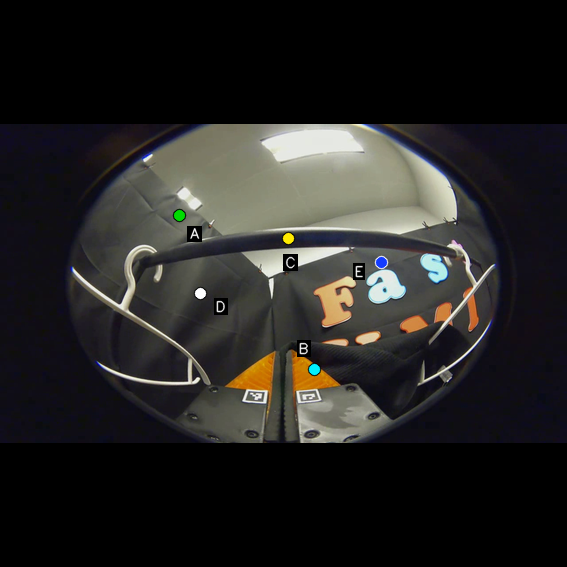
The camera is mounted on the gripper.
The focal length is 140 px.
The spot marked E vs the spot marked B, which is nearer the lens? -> the spot marked B
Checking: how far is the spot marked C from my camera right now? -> 10.1 cm
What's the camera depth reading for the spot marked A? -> 52.2 cm
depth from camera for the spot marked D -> 55.3 cm
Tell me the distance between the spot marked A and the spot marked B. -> 88.3 cm
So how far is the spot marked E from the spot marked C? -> 84.2 cm
